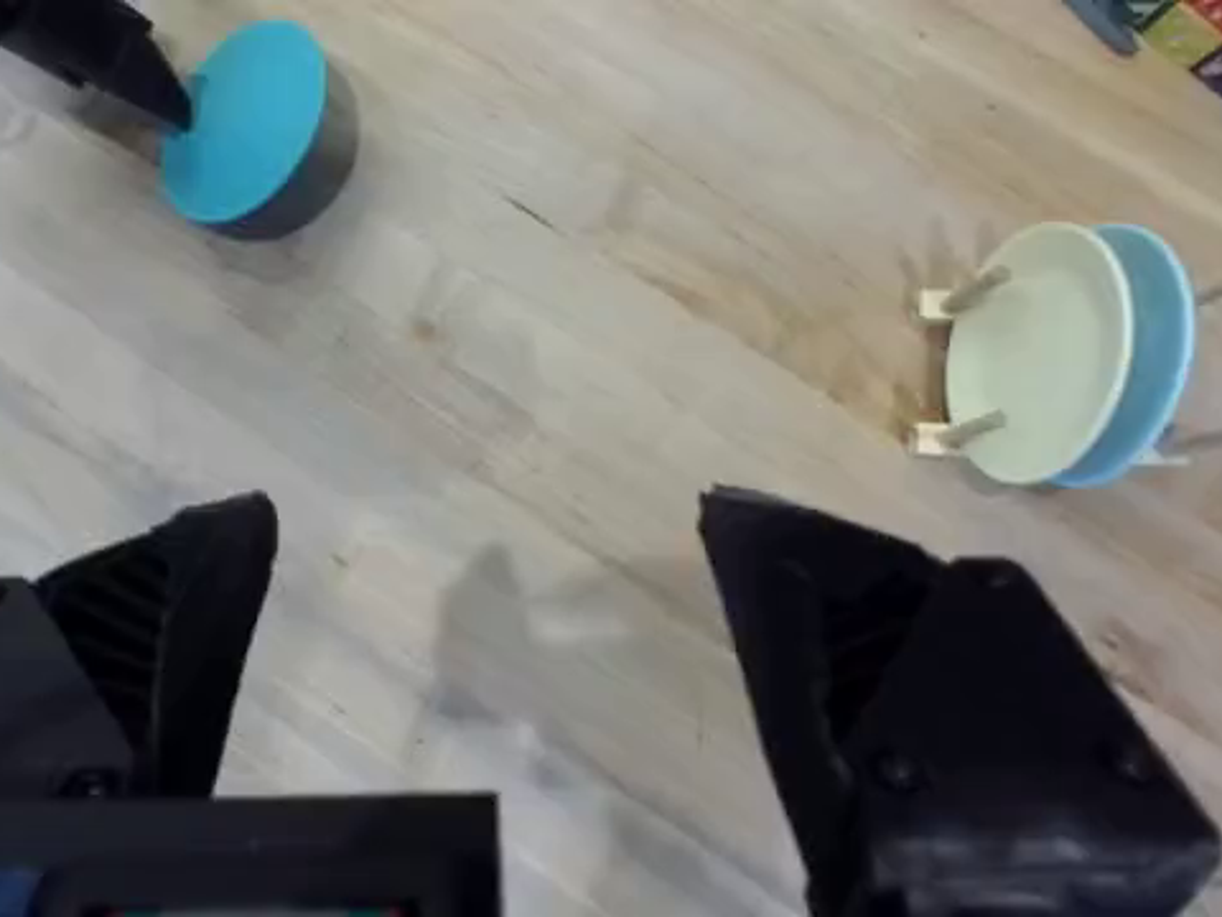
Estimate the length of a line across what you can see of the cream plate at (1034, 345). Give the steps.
Actual span ~ 11.1 cm
Opposite edges: (1039, 225), (1039, 482)
Span in pixels = 482 - 225 = 257 px
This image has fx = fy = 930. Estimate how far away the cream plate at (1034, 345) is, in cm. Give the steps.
Distance from the camera = focal length * actual span / span in pixels = 930 * 11.1 / 257 = 40.2 cm
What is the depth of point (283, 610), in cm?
48.9
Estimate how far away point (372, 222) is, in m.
0.506
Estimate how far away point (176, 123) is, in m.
0.496
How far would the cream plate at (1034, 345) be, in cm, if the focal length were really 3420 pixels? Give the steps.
Distance from the camera = focal length * actual span / span in pixels = 3420 * 11.1 / 257 = 147.7 cm
